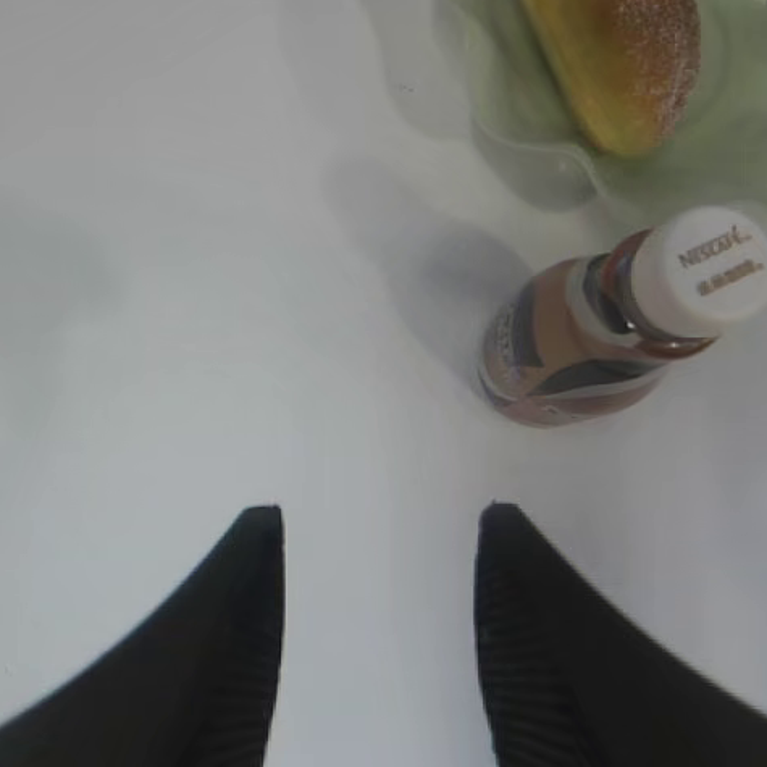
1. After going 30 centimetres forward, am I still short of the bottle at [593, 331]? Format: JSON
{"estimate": false}
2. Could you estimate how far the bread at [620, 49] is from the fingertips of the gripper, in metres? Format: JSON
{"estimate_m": 0.276}
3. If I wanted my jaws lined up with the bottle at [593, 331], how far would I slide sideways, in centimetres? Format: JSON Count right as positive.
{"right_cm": 6.7}
